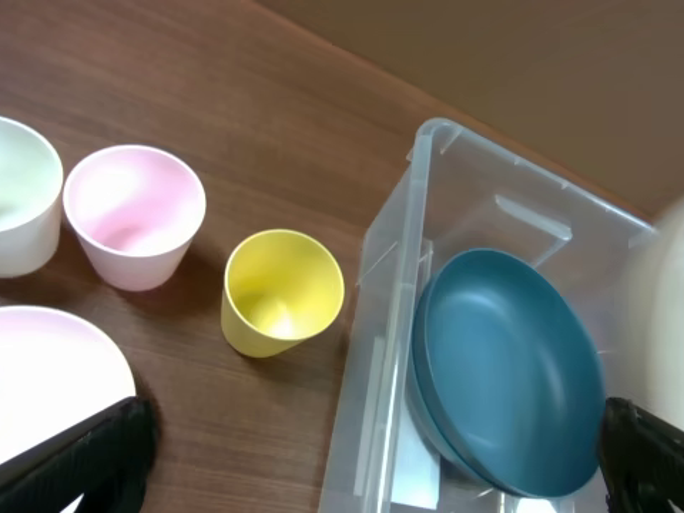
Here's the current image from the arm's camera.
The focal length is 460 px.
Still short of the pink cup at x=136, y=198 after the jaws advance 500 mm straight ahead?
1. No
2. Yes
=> 1
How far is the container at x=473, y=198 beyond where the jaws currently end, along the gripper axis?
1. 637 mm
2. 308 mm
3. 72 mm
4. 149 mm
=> 2
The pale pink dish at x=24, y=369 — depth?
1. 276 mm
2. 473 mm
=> 1
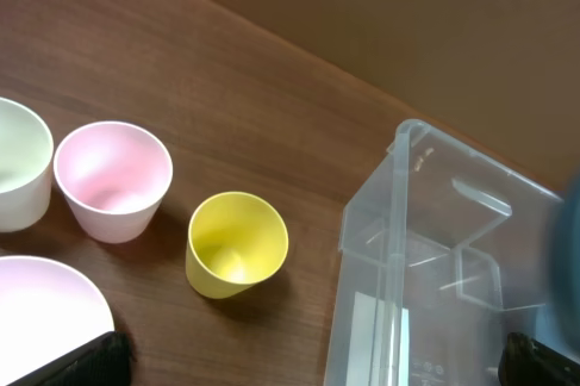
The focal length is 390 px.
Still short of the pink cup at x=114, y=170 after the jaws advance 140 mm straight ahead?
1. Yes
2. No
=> 1
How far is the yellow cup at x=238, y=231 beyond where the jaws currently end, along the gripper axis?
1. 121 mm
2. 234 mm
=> 2
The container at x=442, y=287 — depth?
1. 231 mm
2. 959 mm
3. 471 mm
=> 3
